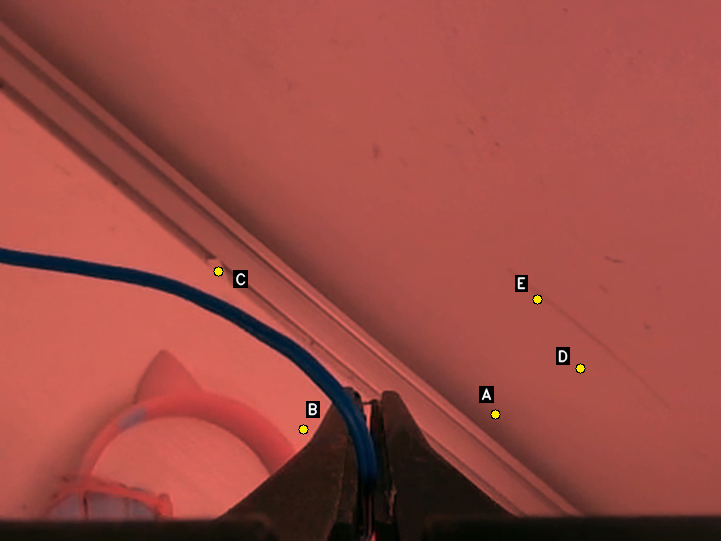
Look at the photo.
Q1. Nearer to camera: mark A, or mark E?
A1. mark E

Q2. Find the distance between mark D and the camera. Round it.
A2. about 54 cm

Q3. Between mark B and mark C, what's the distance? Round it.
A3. about 14 cm

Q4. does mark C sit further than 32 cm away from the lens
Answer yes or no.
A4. yes

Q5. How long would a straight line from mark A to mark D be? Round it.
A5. about 12 cm

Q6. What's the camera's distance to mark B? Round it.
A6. about 53 cm

